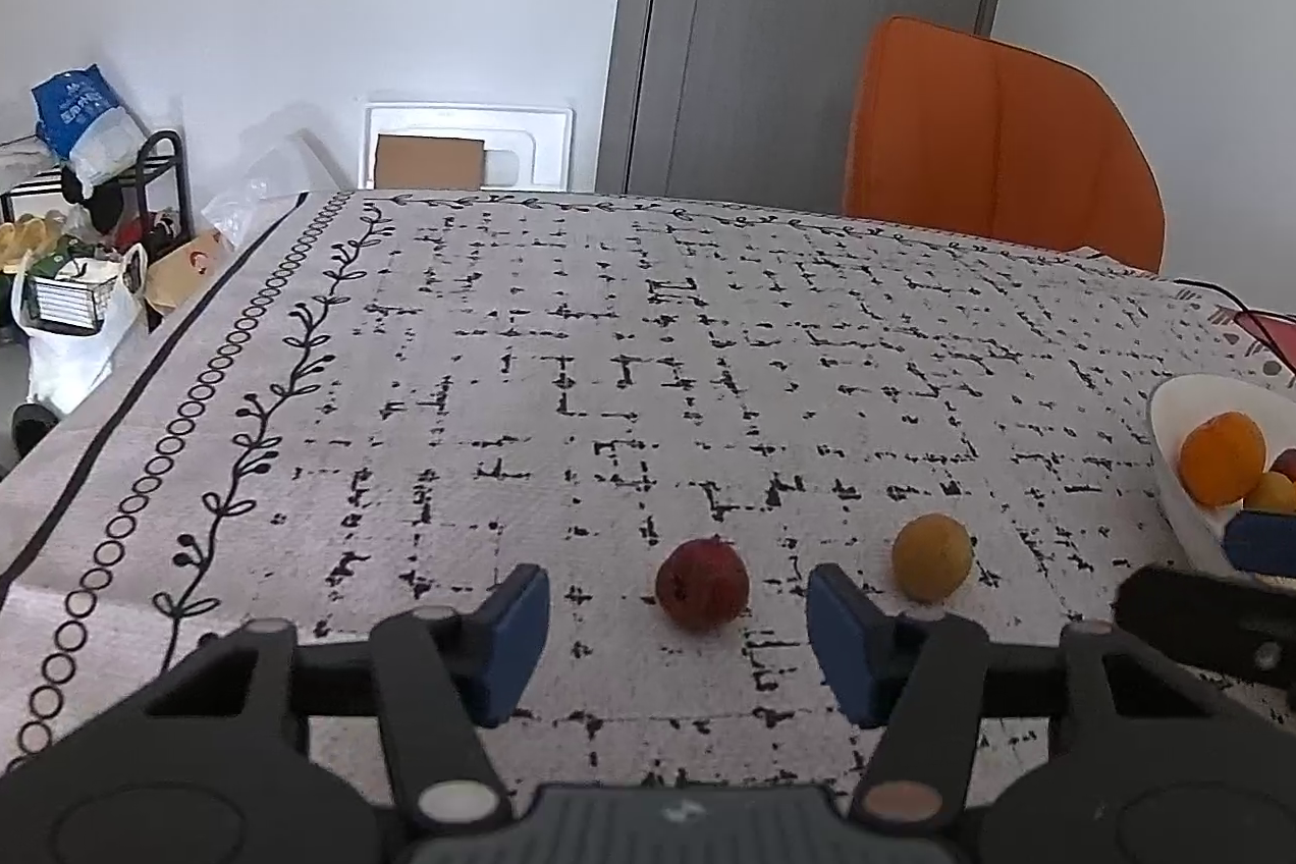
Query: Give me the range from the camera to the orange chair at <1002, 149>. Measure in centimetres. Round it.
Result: 80 cm
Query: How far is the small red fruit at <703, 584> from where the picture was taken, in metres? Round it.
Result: 0.19 m
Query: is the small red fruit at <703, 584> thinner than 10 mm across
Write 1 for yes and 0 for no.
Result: 0
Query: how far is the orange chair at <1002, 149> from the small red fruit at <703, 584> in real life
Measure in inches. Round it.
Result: 31 in
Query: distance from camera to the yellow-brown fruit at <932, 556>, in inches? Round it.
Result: 8 in
